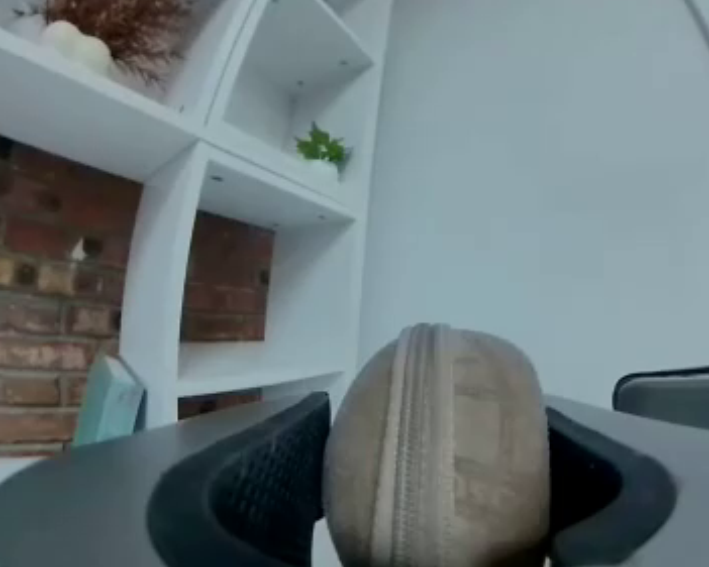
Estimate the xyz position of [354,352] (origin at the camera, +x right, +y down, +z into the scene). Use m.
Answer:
(-0.001, 0.111, 0.496)

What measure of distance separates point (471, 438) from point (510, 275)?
0.53m

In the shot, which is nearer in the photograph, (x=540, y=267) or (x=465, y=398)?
(x=465, y=398)

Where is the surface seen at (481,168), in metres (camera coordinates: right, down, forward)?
(0.263, -0.241, 0.571)

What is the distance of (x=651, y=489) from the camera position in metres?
0.04

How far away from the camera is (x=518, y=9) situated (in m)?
0.53

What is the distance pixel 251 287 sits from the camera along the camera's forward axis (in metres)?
0.71

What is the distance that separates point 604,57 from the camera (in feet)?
1.33

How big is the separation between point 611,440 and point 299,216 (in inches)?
19.96

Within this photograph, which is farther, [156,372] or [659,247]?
[659,247]

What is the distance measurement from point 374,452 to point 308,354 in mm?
475

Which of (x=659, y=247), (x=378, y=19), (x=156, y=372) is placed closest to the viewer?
(x=156, y=372)

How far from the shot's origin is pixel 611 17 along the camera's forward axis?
385mm

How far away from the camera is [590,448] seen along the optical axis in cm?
5.5

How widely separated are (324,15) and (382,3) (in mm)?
261

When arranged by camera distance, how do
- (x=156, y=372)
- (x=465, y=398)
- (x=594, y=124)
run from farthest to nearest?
1. (x=594, y=124)
2. (x=156, y=372)
3. (x=465, y=398)

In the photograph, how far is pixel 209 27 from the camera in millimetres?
341

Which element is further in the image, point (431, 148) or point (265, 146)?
point (431, 148)

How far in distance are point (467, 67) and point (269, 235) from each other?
24.69 inches

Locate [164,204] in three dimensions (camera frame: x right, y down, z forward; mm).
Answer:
(-222, -85, 329)

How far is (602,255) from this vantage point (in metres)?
0.42

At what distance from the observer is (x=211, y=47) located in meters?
0.31

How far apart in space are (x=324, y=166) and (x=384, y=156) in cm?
30.2
